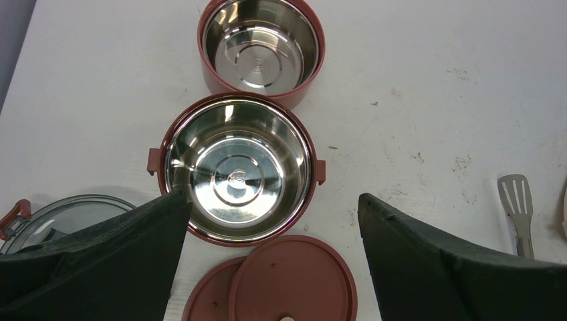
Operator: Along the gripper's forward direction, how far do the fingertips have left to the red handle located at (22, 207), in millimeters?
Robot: 60 mm more.
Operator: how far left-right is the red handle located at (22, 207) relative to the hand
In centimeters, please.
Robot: For the red handle located at (22, 207): 25.1 cm left.
